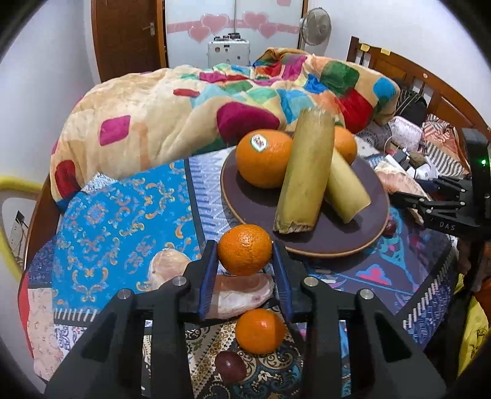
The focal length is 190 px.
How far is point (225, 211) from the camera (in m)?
0.190
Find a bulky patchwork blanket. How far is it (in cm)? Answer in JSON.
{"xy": [137, 122], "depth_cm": 37.5}
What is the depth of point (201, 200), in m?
0.200
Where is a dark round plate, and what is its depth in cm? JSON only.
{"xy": [333, 238], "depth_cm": 15.6}
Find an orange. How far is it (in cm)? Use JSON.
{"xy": [246, 247], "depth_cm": 10.5}
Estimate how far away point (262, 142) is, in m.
0.167
